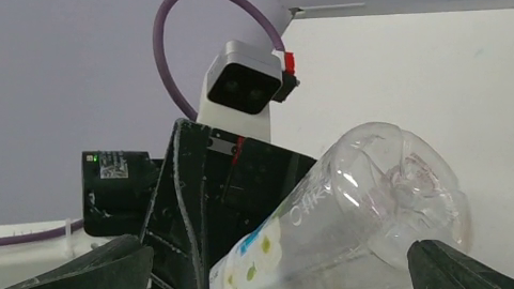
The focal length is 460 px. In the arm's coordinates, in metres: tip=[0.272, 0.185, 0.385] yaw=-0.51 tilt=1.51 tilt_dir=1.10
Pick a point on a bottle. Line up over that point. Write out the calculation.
Bottle: pixel (314, 270)
Going straight down, the gripper lands at: (334, 278)
Gap right in the picture ≈ -0.007 m
Gap up in the picture ≈ 0.004 m
Picture right, in the arm's axes = (cos(yaw), sin(yaw)) = (cos(-0.51), sin(-0.51)) = (0.873, -0.488)
Picture up, in the arm's axes = (-sin(yaw), cos(yaw)) = (0.488, 0.873)
Move = gap right × picture right + gap up × picture up = -0.007 × (0.873, -0.488) + 0.004 × (0.488, 0.873) = (-0.004, 0.007) m
New position = tip + move = (0.272, 0.185) + (-0.004, 0.007) = (0.268, 0.192) m
Distance to move = √((-0.004)² + 0.007²) = 0.008 m
Already lined up (within 0.02 m)? 0.008 < 0.02, so yes
